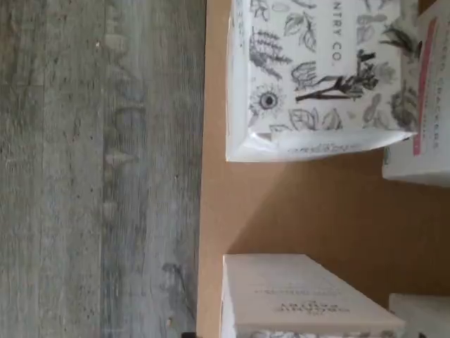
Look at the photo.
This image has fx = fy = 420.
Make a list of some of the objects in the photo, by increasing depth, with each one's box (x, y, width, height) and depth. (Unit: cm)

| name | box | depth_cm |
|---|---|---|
| white printed box | [226, 0, 191, 161] | 15.4 |
| white printed box | [221, 254, 183, 84] | 19.5 |
| white printed box | [383, 0, 67, 187] | 27.1 |
| brown cardboard sheet | [197, 0, 253, 338] | 33.9 |

